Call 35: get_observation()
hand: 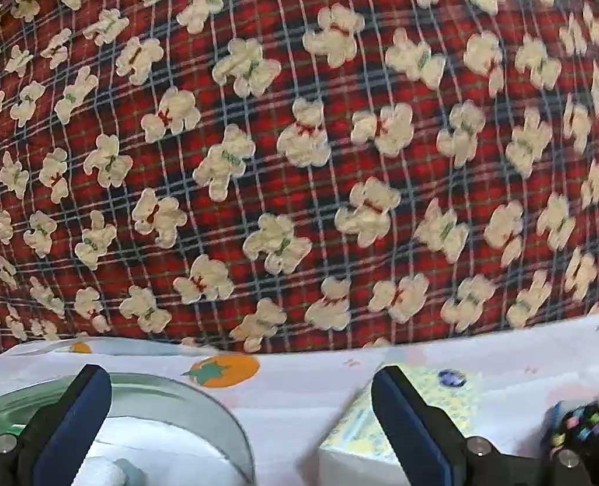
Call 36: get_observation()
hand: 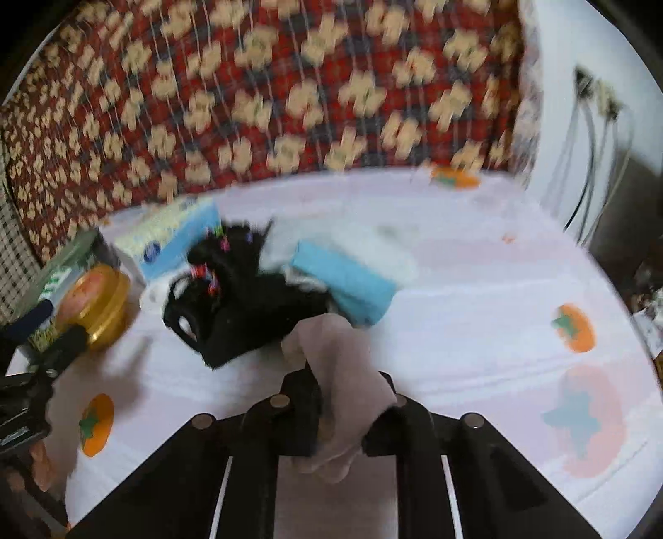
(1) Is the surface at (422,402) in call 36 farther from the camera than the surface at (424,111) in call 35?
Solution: No
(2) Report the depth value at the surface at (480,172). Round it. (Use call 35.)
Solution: 39 centimetres
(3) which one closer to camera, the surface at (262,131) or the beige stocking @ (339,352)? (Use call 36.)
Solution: The beige stocking @ (339,352)
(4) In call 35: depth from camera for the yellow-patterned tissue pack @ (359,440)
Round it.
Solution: 19 centimetres
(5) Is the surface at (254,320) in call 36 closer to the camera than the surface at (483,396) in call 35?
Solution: Yes
